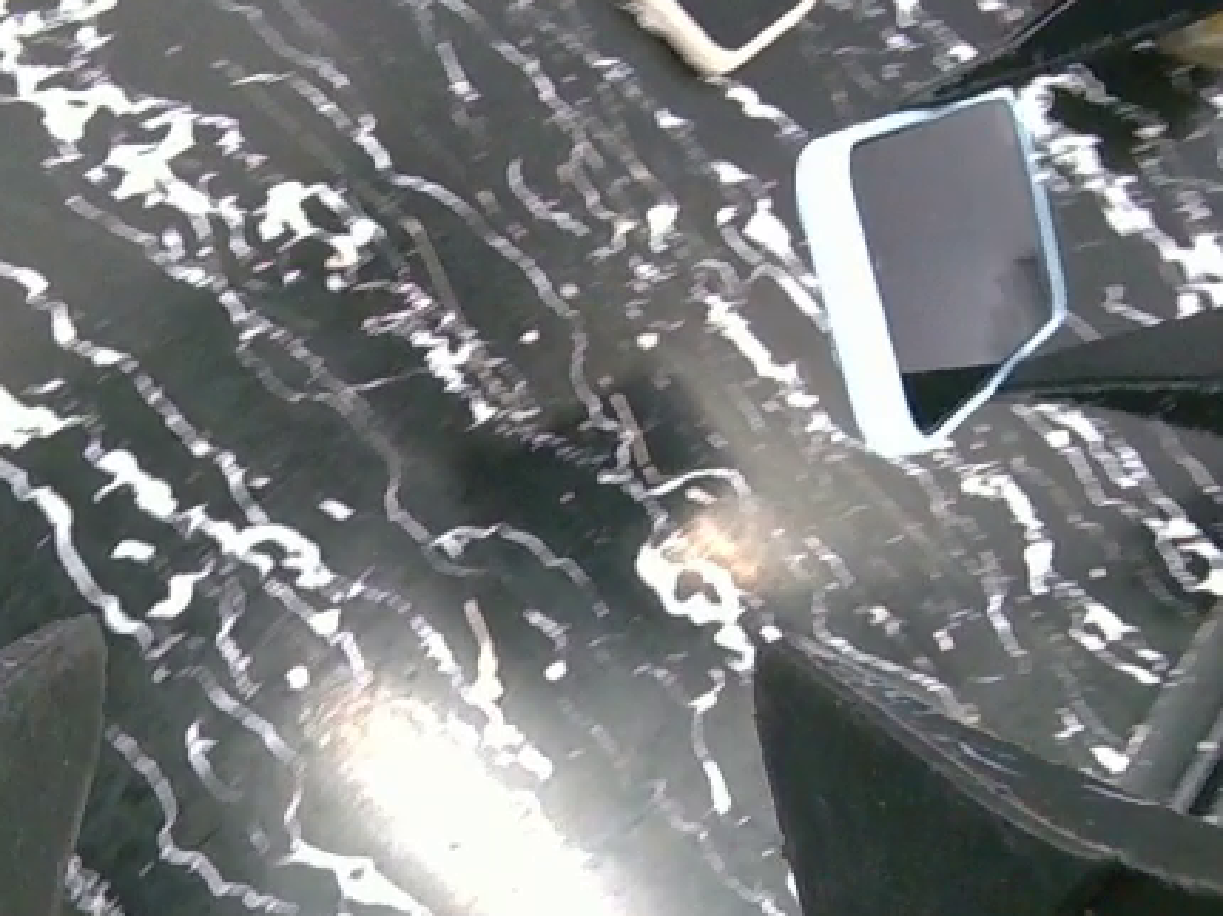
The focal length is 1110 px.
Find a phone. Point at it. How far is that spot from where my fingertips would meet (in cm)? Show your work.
Where the fingertips would meet: pixel (433, 664), depth: about 14.9 cm
Phone: pixel (920, 203), depth: about 27.3 cm
Ahead = object depth - fingertip depth = 27.3 - 14.9 = 12.4 cm
Right of the fingertips: about 11.9 cm
Down from the fingertips: about -9.8 cm
Distance = sqrt(ahead^2 + right^2 + down^2) = sqrt(12.4^2 + 11.9^2 + (-9.8)^2) = 19.8 cm
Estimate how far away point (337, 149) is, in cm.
42.1
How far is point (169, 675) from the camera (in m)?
0.357
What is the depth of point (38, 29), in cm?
40.1
